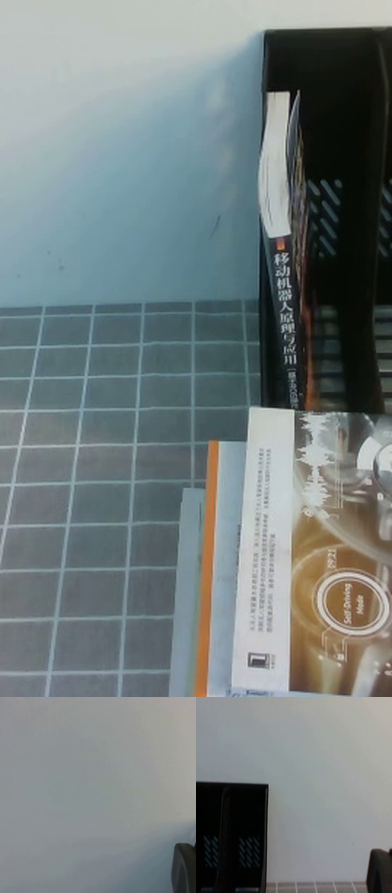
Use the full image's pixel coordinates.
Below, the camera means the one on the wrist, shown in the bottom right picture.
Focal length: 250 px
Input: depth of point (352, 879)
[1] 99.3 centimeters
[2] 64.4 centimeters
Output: 2
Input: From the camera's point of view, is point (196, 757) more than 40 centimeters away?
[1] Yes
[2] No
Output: 1
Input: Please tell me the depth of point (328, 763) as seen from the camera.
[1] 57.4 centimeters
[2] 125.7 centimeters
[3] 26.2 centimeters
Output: 1
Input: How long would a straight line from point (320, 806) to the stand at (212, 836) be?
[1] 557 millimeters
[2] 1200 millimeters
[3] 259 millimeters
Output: 3
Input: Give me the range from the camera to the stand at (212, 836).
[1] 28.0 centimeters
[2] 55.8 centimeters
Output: 2
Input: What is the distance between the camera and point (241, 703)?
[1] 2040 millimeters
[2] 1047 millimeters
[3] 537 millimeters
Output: 3
